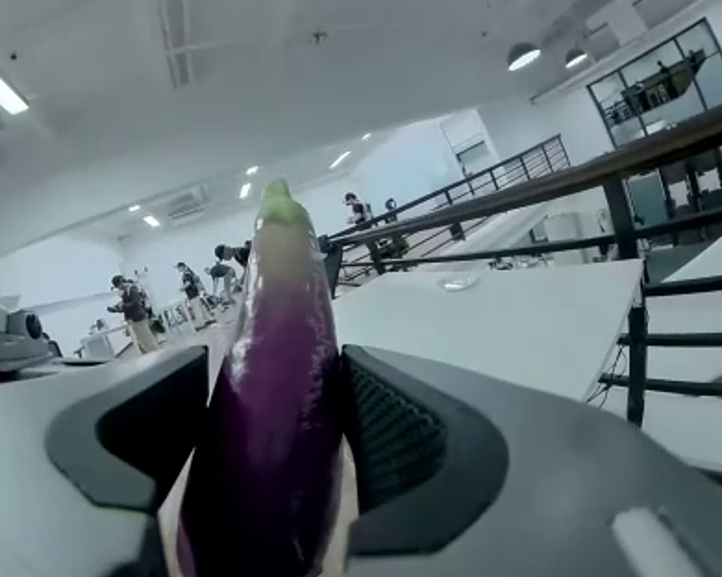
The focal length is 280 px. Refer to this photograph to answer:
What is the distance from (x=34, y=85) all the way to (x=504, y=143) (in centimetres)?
766.2

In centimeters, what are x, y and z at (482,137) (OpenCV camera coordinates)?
(269.5, -294.1, 532.9)

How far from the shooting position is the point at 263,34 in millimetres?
2102

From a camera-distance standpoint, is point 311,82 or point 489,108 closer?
point 311,82

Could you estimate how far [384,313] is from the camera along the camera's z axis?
1115 millimetres

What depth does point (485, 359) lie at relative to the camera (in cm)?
63.8

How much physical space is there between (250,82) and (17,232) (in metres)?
3.403

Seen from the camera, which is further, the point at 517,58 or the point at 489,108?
the point at 489,108

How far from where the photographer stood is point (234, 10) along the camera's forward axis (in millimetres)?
1616

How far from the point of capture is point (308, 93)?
2940mm

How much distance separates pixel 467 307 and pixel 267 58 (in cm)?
357.1

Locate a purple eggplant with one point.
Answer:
[267, 457]

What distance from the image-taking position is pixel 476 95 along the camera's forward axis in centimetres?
444.1

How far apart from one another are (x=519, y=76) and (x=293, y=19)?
17.880 ft

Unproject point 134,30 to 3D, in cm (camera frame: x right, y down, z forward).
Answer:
(-187.4, -220.1, 119.7)

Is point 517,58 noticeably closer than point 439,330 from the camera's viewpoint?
No

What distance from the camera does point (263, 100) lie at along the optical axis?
270.2 cm

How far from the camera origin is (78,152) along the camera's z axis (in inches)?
69.79
